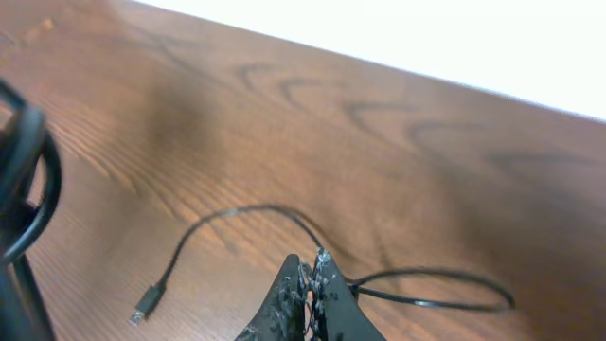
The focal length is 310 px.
What distance separates point (247,43) from point (401,248)? Report lengths in cm.
=> 42.3 cm
Is it point (515,97) or point (236,44) that's closer to the camera?
=> point (515,97)
Compute the depth of point (553,282) in camera coordinates. Report lengths in cm.
=> 29.8 cm
For point (49,88) and point (401,248), which is farther from the camera?
=> point (49,88)
Tell me how far it is between point (553,282) and point (236,44). Report lengths in cm.
=> 54.7 cm
Which one is closer up, point (247,43) or point (50,25)?
=> point (247,43)
